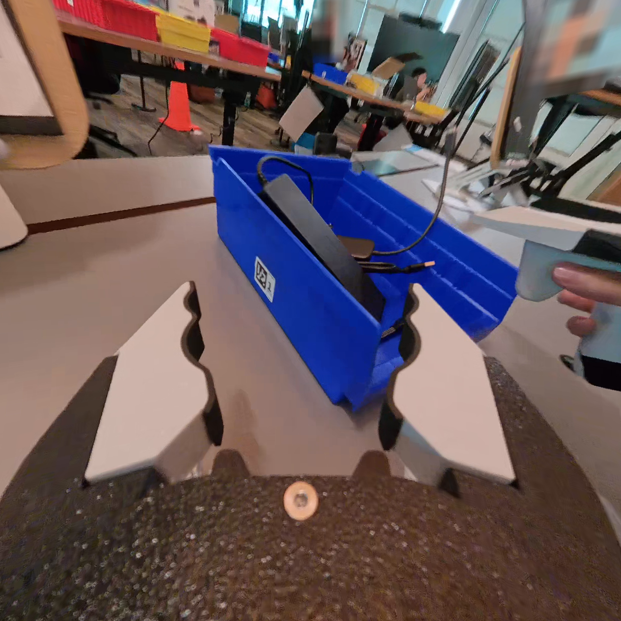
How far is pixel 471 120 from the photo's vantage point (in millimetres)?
2089

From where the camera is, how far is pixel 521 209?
0.19 meters

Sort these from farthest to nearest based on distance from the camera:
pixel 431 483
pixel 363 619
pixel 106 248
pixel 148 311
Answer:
pixel 106 248 → pixel 148 311 → pixel 431 483 → pixel 363 619

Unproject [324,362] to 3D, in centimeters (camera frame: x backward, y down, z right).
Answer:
(-22.0, 4.1, 1.0)

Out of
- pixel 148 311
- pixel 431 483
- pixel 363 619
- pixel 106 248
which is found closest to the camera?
pixel 363 619

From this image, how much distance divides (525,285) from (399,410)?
194 mm

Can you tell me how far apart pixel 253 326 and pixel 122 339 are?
0.352 ft

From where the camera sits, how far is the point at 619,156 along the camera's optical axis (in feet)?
14.34

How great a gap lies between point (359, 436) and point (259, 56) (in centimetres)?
223.0

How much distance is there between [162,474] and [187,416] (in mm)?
13

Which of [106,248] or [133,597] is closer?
[133,597]

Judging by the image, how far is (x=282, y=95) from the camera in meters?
4.53

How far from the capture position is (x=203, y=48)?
4.786 feet

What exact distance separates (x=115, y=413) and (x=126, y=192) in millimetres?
418

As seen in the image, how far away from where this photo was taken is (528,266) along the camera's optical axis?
0.20 metres

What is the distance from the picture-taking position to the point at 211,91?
3955 mm

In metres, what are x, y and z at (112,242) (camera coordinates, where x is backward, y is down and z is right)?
(-0.298, -0.074, -0.217)

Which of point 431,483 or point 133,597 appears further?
point 431,483

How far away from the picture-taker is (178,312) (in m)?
0.10

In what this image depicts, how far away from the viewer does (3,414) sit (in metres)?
0.16

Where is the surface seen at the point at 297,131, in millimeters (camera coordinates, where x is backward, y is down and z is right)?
(-3027, -1946, -151)

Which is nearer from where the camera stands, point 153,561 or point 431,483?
point 153,561

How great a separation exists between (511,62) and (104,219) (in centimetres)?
85.0
